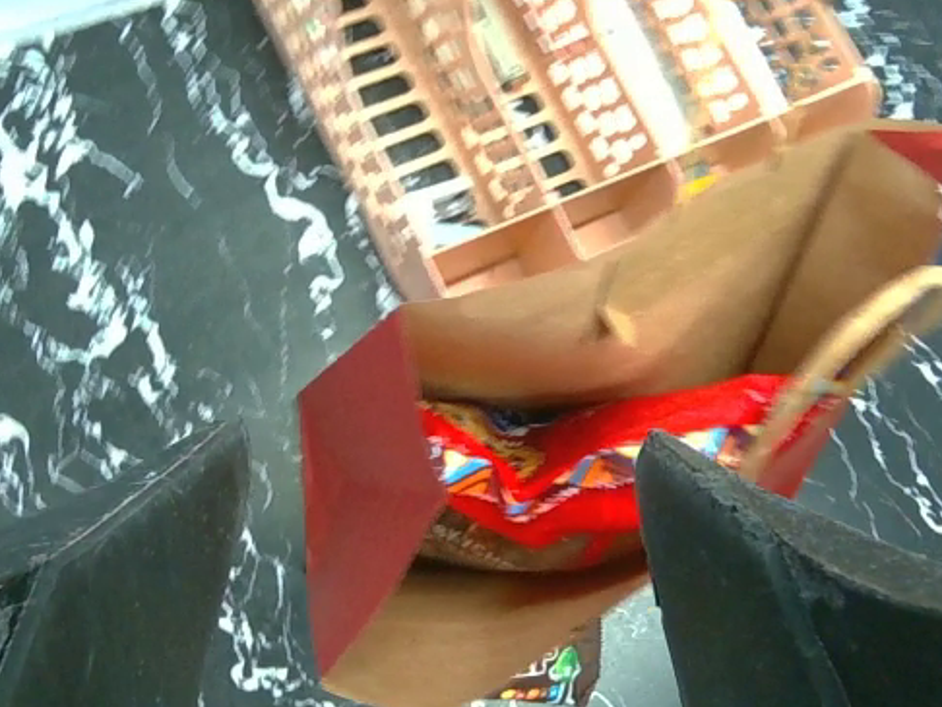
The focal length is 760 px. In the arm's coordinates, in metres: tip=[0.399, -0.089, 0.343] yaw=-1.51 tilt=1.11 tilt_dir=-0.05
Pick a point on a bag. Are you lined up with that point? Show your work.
Bag: pixel (743, 283)
Going straight down, the gripper lands at: (336, 498)
Error right in the picture ~ 0.175 m
Error up in the picture ~ 0.094 m
Picture right, in the arm's axes = (cos(yaw), sin(yaw)) = (cos(-1.51), sin(-1.51)) = (0.061, -0.998)
Picture up, in the arm's axes = (-sin(yaw), cos(yaw)) = (0.998, 0.061)
Move = error right * picture right + error up * picture up = 0.175 * (0.061, -0.998) + 0.094 * (0.998, 0.061) = (0.104, -0.169) m
Goal = tip + move = (0.399, -0.089) + (0.104, -0.169) = (0.503, -0.258) m
Distance to move = sqrt(0.104**2 + (-0.169)**2) = 0.198 m
Lined up (within 0.02 m)? 0.198 >= 0.02, so no
